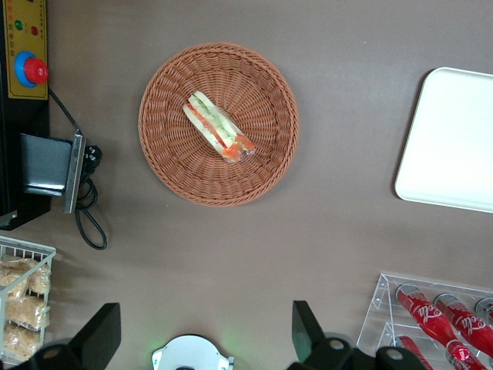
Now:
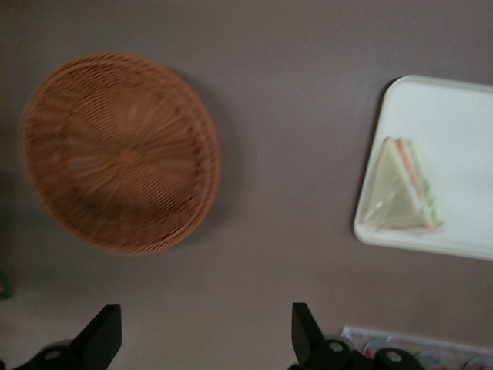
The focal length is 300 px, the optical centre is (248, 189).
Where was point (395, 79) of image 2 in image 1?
[432, 69]
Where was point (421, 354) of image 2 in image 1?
[442, 295]
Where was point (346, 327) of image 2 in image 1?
[383, 271]
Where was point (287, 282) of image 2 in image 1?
[339, 234]
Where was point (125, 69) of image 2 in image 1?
[227, 56]
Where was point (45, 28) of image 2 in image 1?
[158, 22]
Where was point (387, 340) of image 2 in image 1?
[416, 282]
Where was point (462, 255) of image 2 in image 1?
[478, 212]
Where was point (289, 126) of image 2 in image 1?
[348, 106]
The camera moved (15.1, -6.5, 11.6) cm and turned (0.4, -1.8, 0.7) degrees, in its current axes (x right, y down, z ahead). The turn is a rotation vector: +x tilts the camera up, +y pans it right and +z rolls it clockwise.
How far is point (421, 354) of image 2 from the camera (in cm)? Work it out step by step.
Same point in image 1: (442, 295)
Lens distortion: small
With the camera's turn undone = (442, 295) rotated by (-0.4, 1.8, -0.7) degrees = (457, 297)
Shift in y = 297 − 354 = -57 px
Pixels from centre = 297 − 189 = 108 px
Depth = (focal length × move down − pixels from centre × move ahead) ÷ shift = (300 × (-6.5) − 108 × 11.6) ÷ (-57) = (-1950 − 1252.8) ÷ (-57) = -3202.8 ÷ (-57) = 56.2 cm
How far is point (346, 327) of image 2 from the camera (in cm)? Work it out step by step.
Same point in image 1: (383, 271)
Lens distortion: small
With the camera's turn undone = (383, 271) rotated by (-0.4, 1.8, -0.7) degrees = (396, 273)
Shift in y = 273 − 327 = -54 px
Pixels from centre = 273 − 189 = 84 px
Depth = (focal length × move down − pixels from centre × move ahead) ÷ shift = (300 × (-6.5) − 84 × 11.6) ÷ (-54) = (-1950 − 974.4) ÷ (-54) = -2924.4 ÷ (-54) = 54.2 cm
